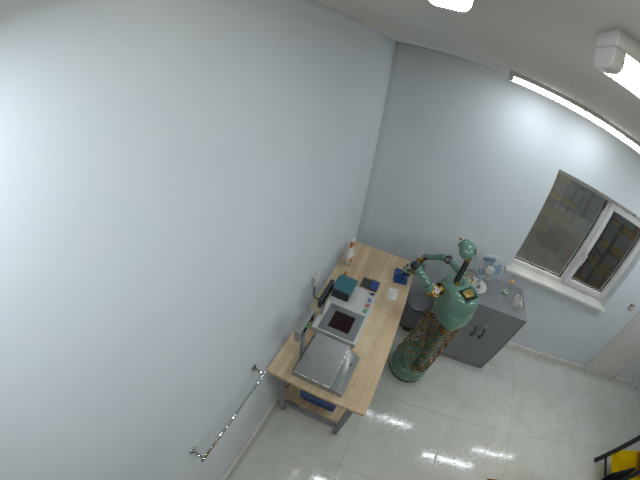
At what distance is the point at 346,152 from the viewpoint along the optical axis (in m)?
1.61

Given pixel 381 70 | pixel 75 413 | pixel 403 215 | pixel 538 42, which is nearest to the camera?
pixel 75 413

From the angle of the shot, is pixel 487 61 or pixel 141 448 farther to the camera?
pixel 487 61

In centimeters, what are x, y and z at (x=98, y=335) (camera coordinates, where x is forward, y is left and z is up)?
(44.3, 46.9, -20.2)

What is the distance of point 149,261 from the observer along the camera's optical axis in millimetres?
547

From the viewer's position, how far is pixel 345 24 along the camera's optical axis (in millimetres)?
953

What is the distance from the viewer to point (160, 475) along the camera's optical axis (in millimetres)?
754

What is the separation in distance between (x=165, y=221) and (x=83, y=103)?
0.32m

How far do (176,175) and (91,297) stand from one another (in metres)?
0.31

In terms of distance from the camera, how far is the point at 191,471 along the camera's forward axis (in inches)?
40.16

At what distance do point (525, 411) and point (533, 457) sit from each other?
1.845ft

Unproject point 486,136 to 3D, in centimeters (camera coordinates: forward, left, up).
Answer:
(185.4, -131.5, 81.7)

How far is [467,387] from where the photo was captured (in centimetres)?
239.5

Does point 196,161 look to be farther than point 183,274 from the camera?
No

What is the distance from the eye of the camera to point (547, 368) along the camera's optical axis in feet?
8.22

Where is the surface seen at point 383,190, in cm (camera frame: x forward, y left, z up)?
(253.2, -58.7, 45.7)

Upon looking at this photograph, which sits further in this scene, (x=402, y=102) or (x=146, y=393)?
(x=402, y=102)

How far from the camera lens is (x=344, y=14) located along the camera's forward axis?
89.6 cm

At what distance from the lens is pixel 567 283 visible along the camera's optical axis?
6.960ft

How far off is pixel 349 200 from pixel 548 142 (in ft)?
5.63

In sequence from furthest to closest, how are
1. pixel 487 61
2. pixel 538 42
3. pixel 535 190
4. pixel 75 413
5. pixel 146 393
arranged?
1. pixel 535 190
2. pixel 487 61
3. pixel 146 393
4. pixel 538 42
5. pixel 75 413

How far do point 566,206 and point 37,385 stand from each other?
5.16 metres

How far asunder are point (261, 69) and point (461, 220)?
2.23m
